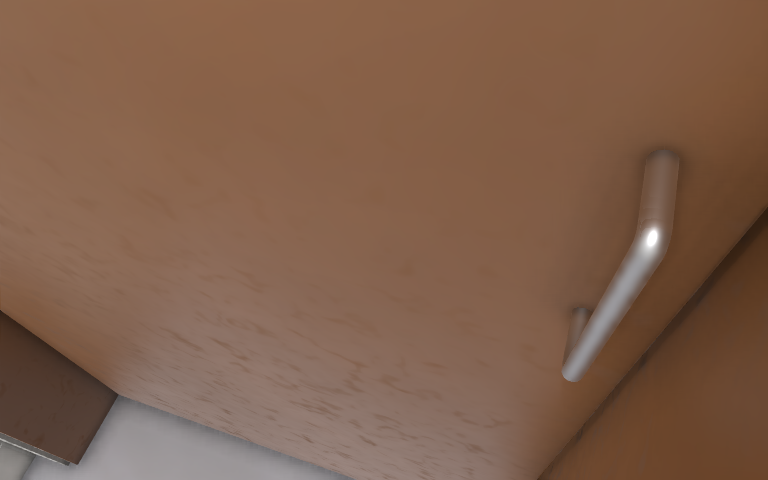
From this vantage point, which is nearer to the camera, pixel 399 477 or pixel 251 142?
pixel 251 142

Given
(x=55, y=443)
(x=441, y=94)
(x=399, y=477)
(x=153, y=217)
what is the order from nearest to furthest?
(x=441, y=94)
(x=153, y=217)
(x=399, y=477)
(x=55, y=443)

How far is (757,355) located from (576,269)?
0.341ft

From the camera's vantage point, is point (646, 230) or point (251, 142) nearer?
point (646, 230)

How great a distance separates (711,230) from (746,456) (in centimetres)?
9.5

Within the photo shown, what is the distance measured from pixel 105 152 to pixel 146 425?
1.088 m

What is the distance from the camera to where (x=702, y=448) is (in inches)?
9.86

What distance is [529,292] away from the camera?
13.79 inches

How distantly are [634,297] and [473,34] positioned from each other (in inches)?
4.83

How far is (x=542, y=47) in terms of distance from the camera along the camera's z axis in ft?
0.679

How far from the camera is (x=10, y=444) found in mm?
1198

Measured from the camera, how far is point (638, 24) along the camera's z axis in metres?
0.188

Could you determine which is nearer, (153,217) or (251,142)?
(251,142)

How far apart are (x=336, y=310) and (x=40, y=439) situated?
0.965 meters

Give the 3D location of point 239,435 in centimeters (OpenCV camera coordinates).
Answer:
(-30.5, 41.3, 123.4)

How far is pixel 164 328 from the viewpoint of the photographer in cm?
70.5

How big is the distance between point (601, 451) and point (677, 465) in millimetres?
171

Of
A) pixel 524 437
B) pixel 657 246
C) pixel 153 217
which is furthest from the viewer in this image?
pixel 524 437

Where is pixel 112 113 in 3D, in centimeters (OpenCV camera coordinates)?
(-15.8, -7.3, 33.9)

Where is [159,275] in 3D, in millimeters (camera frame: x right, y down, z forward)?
(-211, 33, 549)

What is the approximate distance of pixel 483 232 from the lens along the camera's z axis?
314 mm

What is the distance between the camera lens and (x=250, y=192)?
0.362 metres

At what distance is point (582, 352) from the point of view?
291 millimetres
